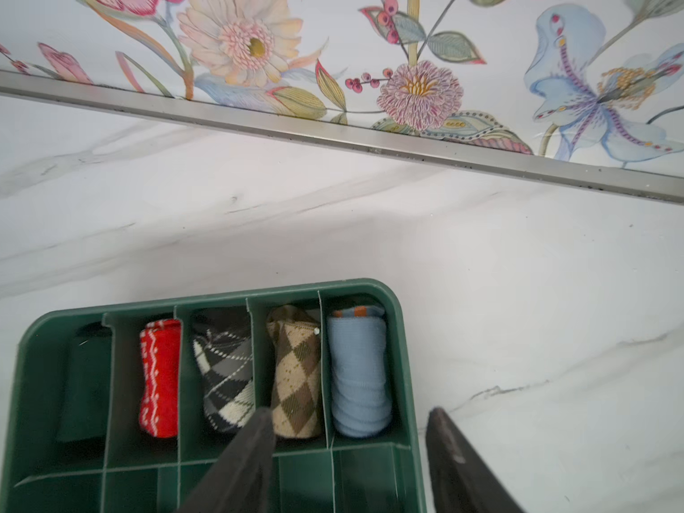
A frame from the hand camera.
- Is the socks located at column 358, row 371 broader than 7.5 centimetres? (Y/N)
- N.
- How should the socks located at column 358, row 371 be displaced, using the camera's left/right, up/down and forward/back directions, so that it sits where the green divided tray located at column 257, row 304 is?
- 8.5 centimetres left / 4.8 centimetres up / 1.2 centimetres forward.
